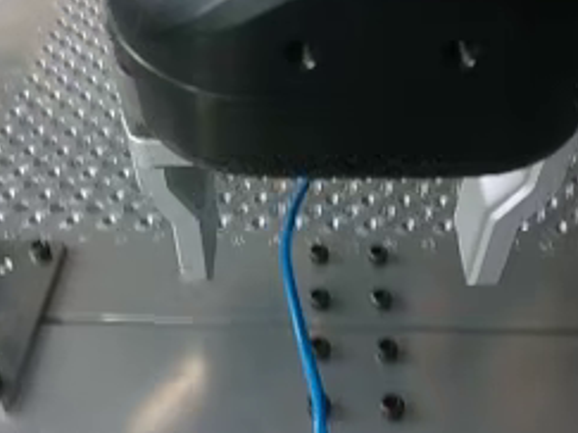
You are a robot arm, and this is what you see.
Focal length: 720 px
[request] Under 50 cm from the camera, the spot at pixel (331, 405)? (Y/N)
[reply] Y
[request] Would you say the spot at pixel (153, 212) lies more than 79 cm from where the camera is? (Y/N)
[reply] N
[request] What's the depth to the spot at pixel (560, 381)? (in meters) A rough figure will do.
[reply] 0.31 m
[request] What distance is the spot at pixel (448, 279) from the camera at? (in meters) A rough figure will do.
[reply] 0.36 m
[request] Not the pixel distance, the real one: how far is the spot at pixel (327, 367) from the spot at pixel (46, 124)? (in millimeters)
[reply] 250 mm
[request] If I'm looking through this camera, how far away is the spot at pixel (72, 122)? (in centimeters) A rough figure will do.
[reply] 46 cm
